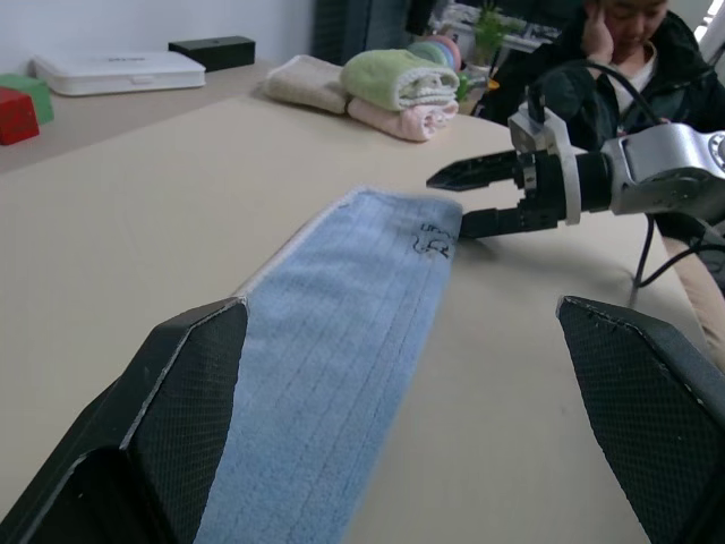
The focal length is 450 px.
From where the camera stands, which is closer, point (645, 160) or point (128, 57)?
point (645, 160)

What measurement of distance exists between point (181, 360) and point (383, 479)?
0.16m

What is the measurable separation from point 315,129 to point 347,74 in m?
0.10

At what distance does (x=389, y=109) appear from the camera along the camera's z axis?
0.60m

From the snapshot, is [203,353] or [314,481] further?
[314,481]

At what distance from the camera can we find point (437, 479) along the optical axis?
0.687 ft

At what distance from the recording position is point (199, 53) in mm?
688

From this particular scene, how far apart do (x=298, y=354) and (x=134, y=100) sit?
487 mm

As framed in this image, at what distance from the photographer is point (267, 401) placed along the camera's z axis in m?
0.22

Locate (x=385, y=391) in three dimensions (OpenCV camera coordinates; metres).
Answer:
(0.013, 0.064, 0.240)

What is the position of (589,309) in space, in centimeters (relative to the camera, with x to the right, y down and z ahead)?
(4.4, 0.7, 8.6)

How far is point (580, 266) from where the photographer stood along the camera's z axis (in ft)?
1.34

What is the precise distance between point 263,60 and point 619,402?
0.89m

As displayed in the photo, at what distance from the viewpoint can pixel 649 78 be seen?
3.636 ft

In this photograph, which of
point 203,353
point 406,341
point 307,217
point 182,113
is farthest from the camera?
point 182,113

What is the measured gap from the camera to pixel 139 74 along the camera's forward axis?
0.58 meters

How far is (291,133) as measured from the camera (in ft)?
1.84

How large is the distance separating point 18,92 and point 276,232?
0.984 feet

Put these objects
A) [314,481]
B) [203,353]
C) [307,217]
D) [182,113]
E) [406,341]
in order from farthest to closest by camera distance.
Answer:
[182,113], [307,217], [406,341], [314,481], [203,353]

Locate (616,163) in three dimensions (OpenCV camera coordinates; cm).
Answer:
(19.8, -8.5, 34.0)

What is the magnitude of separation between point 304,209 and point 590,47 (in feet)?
3.27

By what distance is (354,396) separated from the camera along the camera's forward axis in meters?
0.23
